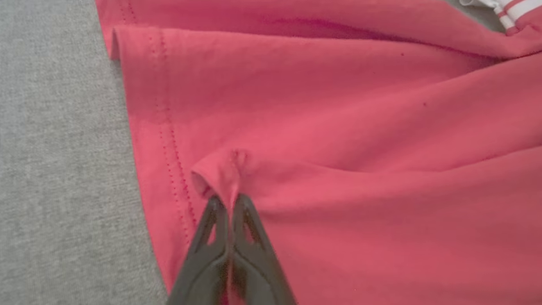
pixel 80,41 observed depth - 5.8 inches
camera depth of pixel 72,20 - 6.1 inches
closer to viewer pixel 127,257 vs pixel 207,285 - pixel 207,285
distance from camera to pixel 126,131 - 4.9 inches
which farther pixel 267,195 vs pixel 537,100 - pixel 537,100
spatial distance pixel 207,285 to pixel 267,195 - 2.0 inches
